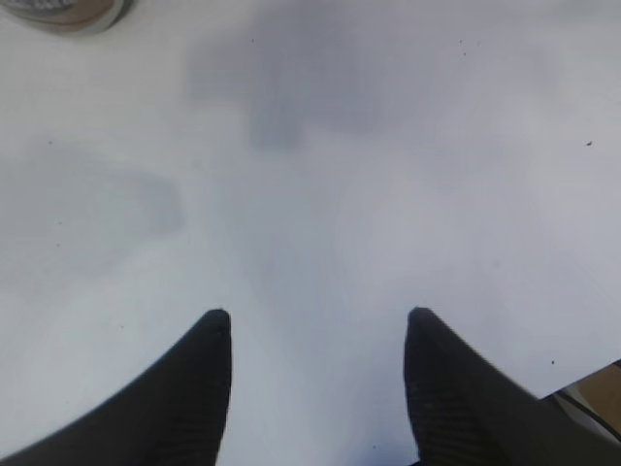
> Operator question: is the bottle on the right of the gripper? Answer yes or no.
No.
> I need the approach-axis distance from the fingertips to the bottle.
8.2cm.
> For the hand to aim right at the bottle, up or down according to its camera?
Up.
